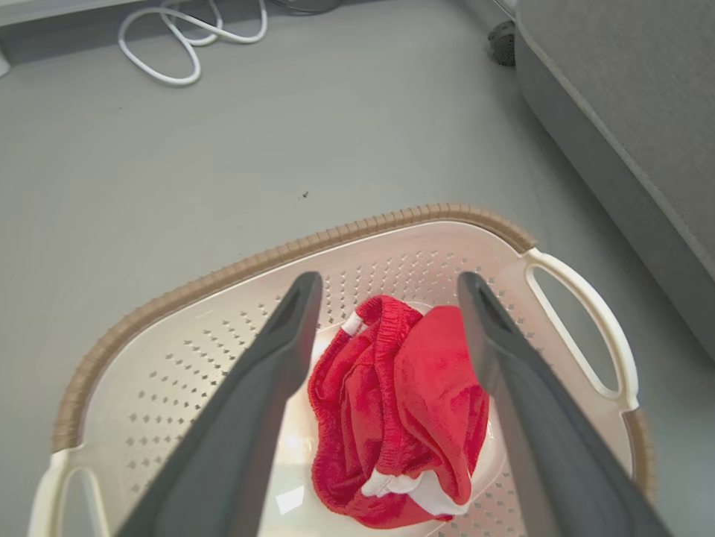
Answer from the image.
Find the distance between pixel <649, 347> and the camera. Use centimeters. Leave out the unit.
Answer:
36.8
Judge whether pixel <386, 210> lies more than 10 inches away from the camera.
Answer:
yep
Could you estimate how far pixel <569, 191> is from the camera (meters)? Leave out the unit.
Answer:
0.451
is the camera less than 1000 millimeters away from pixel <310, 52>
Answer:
yep
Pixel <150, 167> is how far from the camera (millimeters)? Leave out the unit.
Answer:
427
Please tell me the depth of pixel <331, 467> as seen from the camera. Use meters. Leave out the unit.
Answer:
0.282
